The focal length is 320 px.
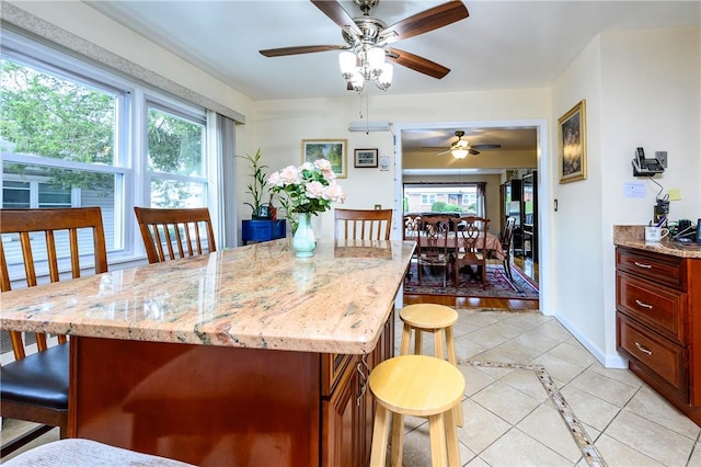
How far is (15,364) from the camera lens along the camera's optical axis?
3.56ft

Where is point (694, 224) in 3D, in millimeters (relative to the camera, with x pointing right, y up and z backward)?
(2176, 59, -2037)

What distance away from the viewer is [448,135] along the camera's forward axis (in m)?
5.26

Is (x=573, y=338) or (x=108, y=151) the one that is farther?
(x=573, y=338)

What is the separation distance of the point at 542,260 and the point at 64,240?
13.0ft

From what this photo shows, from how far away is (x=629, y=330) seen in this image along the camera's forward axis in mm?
2016

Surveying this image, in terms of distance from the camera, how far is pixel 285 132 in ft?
12.0

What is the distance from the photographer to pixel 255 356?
68cm

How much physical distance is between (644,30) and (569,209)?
1.33m

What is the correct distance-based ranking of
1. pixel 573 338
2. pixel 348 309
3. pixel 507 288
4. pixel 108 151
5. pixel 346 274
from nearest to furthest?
1. pixel 348 309
2. pixel 346 274
3. pixel 108 151
4. pixel 573 338
5. pixel 507 288

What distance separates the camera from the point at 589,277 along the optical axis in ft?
8.09

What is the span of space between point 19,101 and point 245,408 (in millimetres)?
2180

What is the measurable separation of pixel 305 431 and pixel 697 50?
3.27 metres

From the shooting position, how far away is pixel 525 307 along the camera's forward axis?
3.50m

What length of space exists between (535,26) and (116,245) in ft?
10.7

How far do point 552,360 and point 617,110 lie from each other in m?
1.78

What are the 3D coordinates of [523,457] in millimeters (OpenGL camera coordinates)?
(741, -962, -1385)

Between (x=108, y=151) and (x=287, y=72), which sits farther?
(x=287, y=72)

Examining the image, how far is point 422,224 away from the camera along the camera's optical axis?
456 cm

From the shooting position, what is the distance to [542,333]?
2.77m

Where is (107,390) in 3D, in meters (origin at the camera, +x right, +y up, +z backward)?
(-0.56, -0.37, -0.75)

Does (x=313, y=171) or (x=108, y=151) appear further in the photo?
(x=108, y=151)

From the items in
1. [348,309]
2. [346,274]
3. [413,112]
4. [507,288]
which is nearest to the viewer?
[348,309]
